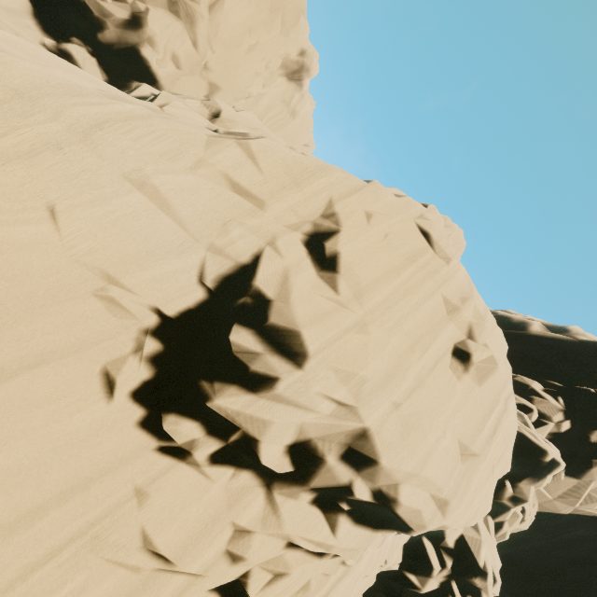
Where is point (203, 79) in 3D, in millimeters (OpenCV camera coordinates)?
(-7731, -17862, 24375)

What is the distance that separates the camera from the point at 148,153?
659 centimetres

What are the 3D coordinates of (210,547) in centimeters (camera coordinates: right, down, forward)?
(-191, 538, 646)

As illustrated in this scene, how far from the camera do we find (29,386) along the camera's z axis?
5754 millimetres

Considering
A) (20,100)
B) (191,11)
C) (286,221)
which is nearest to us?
(20,100)

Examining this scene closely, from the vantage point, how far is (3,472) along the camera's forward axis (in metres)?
4.88

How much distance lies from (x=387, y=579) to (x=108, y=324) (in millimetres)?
16737

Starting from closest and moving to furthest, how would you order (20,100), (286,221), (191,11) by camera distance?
(20,100) < (286,221) < (191,11)

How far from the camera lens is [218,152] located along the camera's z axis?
723 centimetres

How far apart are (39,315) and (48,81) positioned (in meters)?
4.44

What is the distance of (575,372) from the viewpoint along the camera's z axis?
69.9 ft

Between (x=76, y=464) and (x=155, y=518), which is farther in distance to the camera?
(x=155, y=518)

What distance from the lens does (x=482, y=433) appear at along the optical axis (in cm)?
885

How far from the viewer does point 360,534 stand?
300 inches

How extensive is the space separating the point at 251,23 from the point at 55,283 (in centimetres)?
2694

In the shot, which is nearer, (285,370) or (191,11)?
(285,370)

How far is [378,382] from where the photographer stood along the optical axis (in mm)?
7047

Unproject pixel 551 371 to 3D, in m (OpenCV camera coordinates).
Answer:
(18.25, 5.28, 21.52)

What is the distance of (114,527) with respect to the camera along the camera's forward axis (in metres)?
5.74

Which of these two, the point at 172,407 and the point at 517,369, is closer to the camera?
the point at 172,407

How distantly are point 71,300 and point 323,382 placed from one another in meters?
5.59

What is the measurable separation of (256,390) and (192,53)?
27.2m

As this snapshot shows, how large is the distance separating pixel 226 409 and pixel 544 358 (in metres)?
25.7
